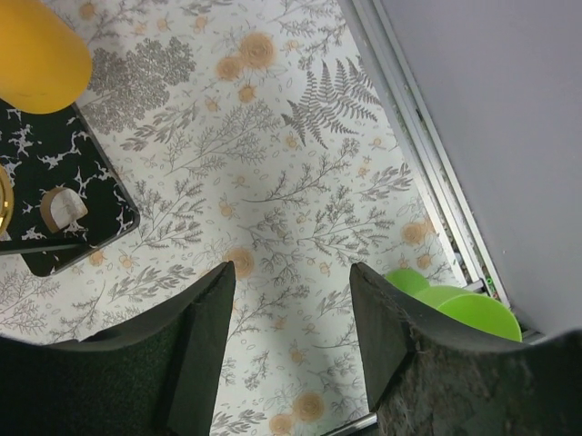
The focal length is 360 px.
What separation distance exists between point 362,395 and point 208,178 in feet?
1.100

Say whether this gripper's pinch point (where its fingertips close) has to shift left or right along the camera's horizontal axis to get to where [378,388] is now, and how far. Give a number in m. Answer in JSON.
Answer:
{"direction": "right", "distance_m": 0.024}

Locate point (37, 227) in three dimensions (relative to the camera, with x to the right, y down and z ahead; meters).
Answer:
(-0.303, 0.006, 0.416)

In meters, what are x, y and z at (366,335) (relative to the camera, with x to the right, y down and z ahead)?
(0.024, 0.038, 0.118)

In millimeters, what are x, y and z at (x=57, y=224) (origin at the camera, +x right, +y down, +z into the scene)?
(-279, 3, 416)

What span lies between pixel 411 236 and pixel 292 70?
0.257m

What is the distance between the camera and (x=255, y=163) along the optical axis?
44.3 cm

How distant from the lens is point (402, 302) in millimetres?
97

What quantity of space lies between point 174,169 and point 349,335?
30.2 cm

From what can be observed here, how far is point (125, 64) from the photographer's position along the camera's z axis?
43.7cm

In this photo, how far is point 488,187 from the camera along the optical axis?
1.428ft

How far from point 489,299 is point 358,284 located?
0.691 feet

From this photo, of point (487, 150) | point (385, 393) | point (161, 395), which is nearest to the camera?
point (161, 395)

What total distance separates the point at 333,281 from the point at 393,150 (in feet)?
0.596

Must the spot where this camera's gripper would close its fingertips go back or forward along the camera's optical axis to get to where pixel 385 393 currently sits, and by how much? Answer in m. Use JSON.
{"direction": "back", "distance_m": 0.057}

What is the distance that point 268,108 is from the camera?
443mm

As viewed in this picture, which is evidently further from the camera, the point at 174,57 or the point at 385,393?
the point at 174,57

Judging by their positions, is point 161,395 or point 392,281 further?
point 392,281

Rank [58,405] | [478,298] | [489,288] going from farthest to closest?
[489,288], [478,298], [58,405]

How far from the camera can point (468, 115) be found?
411 millimetres

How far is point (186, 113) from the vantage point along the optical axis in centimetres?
44.0

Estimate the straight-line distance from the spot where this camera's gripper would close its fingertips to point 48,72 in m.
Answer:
0.269

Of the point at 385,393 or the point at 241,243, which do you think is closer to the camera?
the point at 385,393

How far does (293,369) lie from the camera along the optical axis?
446mm

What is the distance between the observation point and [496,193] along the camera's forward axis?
0.424 m

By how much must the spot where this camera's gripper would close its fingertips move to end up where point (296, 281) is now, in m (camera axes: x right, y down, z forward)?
(0.003, 0.055, 0.296)

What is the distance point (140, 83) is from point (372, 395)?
1.488 feet
